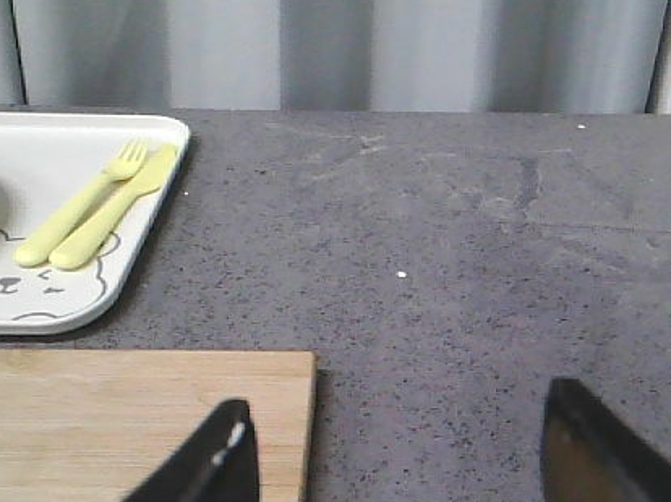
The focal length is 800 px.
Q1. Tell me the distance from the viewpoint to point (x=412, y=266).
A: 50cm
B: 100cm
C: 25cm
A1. A

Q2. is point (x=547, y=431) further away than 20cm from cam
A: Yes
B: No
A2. B

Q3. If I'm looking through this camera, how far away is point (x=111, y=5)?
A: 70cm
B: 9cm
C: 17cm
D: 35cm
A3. A

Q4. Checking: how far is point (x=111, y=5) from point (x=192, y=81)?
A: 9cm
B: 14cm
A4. A

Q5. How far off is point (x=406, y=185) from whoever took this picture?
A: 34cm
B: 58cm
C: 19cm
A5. B

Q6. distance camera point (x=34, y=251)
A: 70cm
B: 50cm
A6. B

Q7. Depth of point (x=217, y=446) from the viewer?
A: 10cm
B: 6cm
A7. A

